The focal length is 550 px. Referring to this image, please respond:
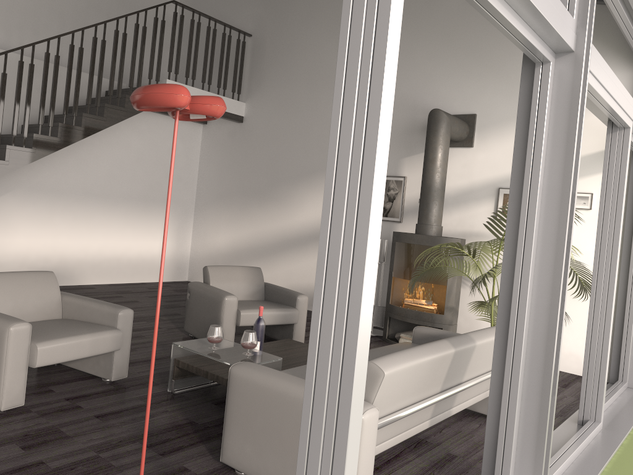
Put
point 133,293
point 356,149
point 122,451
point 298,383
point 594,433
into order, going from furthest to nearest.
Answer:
point 133,293, point 594,433, point 122,451, point 298,383, point 356,149

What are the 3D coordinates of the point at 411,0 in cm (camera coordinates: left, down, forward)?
(-120, -273, 695)

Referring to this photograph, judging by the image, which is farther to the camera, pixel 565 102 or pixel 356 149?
pixel 565 102

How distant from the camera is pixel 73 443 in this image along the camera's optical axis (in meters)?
2.90

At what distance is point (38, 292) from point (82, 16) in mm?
6162

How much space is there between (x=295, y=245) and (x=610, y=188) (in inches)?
185

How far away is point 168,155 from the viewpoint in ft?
29.1

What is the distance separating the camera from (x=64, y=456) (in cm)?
275

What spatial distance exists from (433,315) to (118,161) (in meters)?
5.18

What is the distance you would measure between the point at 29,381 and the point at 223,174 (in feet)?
18.1

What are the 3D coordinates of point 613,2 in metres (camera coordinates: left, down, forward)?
(-2.08, -1.49, 3.83)

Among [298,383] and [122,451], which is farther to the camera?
[122,451]

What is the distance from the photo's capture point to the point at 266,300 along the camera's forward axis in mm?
5706

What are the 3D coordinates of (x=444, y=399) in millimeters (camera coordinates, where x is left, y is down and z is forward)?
(-740, 1058, 3160)

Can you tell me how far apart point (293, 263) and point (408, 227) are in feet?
6.35

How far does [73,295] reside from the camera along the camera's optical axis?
416 cm

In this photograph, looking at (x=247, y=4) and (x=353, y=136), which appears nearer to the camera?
(x=353, y=136)

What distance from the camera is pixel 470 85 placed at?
638 centimetres

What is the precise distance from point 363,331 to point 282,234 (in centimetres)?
673

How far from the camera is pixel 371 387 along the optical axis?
2431mm

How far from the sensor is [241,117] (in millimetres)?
8710

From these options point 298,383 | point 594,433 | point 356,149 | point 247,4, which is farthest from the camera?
point 247,4

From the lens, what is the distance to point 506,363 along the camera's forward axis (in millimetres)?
2640
